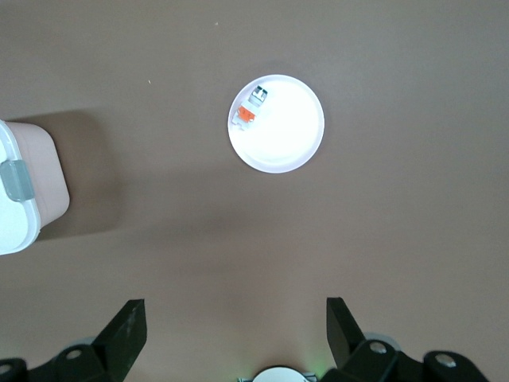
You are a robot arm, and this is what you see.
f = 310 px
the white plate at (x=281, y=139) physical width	7.3 in.
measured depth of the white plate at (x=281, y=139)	24.1 in.
